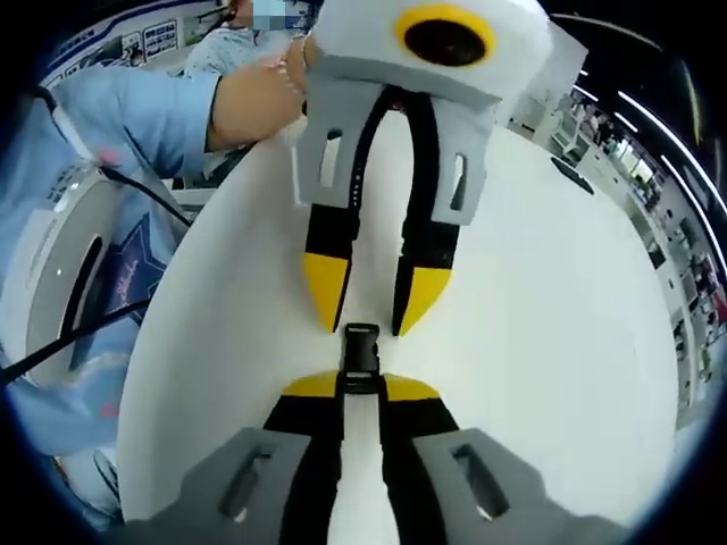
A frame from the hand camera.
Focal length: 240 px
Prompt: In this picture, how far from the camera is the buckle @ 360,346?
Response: 0.126 meters.

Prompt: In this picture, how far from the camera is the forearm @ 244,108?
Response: 0.180 meters.

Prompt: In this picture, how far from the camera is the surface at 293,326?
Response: 0.132 meters.

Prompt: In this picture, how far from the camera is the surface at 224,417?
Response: 0.096 meters.

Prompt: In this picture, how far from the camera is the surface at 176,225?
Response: 0.191 meters.

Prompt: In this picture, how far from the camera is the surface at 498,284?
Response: 0.168 meters.

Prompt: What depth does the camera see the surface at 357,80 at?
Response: 0.071 meters.

